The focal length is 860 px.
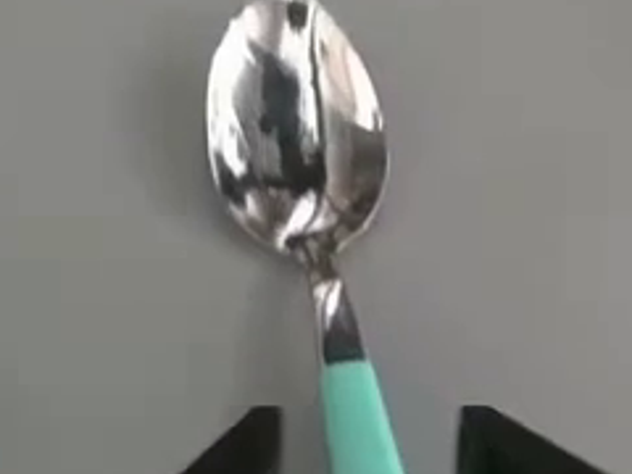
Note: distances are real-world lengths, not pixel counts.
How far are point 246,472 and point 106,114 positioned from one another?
128mm

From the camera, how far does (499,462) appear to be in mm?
88

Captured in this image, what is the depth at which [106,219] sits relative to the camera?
0.587 feet

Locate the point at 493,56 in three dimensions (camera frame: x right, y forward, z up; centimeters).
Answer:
(4.3, 21.2, 4.4)

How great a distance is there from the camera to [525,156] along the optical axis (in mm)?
198

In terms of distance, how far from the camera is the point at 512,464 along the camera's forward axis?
0.086 metres

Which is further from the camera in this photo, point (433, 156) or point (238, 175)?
point (433, 156)

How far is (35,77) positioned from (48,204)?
0.034m

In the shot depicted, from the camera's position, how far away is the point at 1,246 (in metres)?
0.174

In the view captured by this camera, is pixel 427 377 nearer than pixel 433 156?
Yes

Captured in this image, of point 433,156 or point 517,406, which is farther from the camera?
point 433,156

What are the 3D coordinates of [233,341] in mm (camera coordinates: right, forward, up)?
(-16, 169, -21)

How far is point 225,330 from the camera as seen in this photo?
0.169 m

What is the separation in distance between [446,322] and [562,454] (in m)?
0.086

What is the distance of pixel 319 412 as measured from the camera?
0.161m

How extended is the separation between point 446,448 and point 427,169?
0.064m

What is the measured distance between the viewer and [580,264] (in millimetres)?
186
